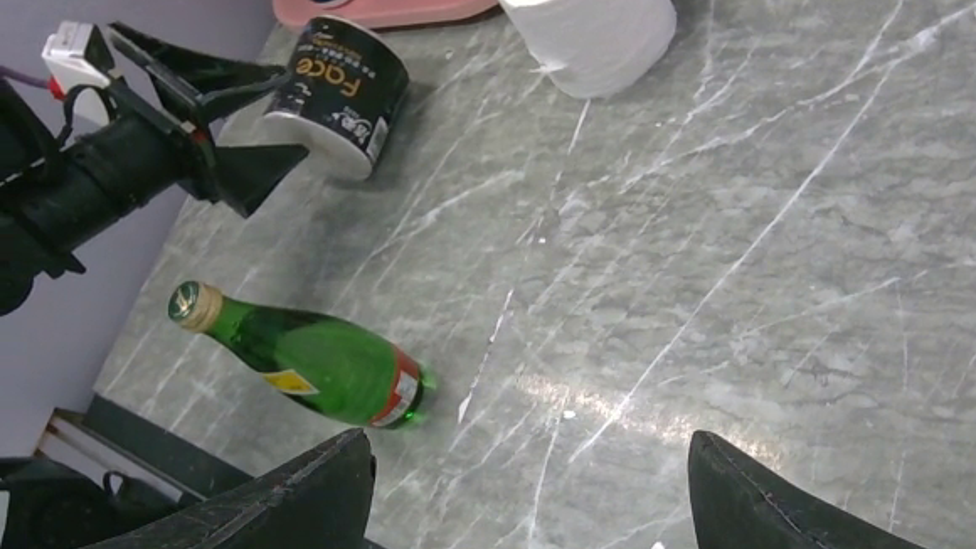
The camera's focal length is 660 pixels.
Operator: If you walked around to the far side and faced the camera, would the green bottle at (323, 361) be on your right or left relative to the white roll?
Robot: Right.
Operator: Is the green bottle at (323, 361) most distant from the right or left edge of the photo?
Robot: Right.
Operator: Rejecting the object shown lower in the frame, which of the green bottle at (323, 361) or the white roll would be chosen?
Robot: The white roll.
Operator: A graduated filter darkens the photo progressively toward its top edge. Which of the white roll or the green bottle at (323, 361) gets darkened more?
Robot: The white roll.
